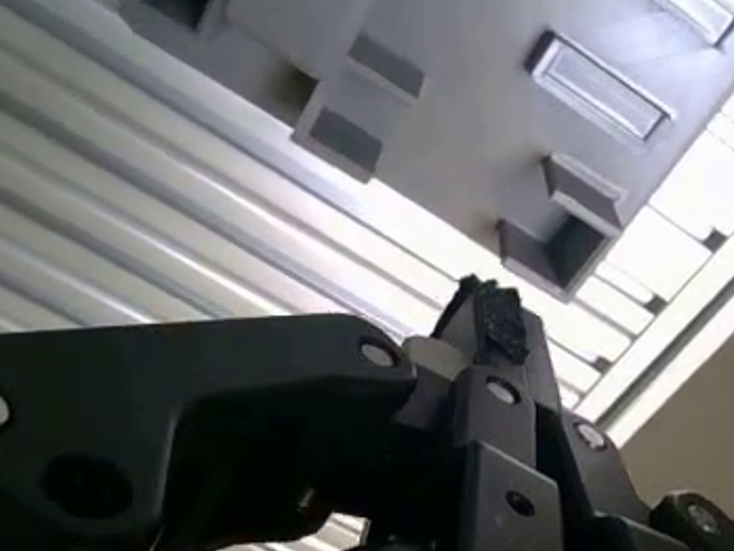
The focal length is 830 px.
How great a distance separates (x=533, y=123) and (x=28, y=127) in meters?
0.207

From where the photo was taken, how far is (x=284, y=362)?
0.098 metres

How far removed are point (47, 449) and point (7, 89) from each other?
32.5cm

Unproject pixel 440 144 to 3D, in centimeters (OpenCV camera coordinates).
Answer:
(3.1, -5.3, 34.5)

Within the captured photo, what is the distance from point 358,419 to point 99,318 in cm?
32.7

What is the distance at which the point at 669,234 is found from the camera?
0.358 m

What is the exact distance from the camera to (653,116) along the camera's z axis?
1.061 feet

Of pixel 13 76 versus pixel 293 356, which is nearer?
pixel 293 356

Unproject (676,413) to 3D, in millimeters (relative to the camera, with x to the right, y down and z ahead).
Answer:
(520, 230, 1337)

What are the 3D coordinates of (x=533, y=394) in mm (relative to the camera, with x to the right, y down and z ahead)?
(26, 18, 126)

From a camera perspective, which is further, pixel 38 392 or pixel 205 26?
pixel 205 26

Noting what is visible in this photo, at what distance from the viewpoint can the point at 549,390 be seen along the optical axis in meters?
0.130

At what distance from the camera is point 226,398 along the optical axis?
90 millimetres

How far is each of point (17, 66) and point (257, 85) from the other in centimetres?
9.6

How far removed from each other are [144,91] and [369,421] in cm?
28.1

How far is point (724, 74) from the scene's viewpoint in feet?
1.040

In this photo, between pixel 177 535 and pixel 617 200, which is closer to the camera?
pixel 177 535

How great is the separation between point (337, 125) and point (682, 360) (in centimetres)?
19.6

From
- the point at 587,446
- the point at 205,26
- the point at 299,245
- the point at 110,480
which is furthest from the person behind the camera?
the point at 299,245

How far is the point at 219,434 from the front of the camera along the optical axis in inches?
3.60

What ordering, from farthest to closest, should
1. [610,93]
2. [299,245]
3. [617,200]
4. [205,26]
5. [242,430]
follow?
[299,245] → [617,200] → [610,93] → [205,26] → [242,430]

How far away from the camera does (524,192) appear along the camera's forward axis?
1.148ft

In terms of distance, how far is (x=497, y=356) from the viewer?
0.134 m
